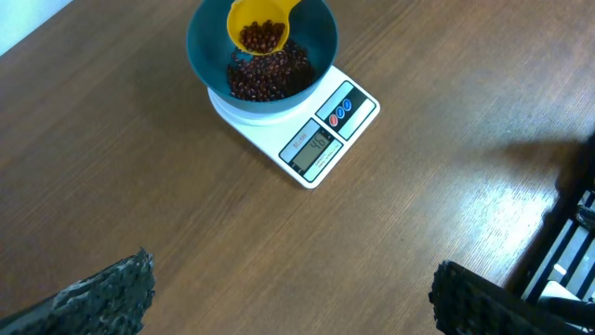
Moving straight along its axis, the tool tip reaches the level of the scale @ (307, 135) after 29.9 centimeters.
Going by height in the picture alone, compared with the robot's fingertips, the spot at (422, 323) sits lower.
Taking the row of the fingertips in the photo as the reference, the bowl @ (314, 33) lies above it.
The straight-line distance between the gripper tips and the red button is 32.1 centimeters.
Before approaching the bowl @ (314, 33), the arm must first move 2.1 centimeters to the right and 5.7 centimeters up.
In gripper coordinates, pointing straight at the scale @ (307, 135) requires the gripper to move down.
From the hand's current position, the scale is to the right.
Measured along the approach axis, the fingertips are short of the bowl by 34.8 centimeters.
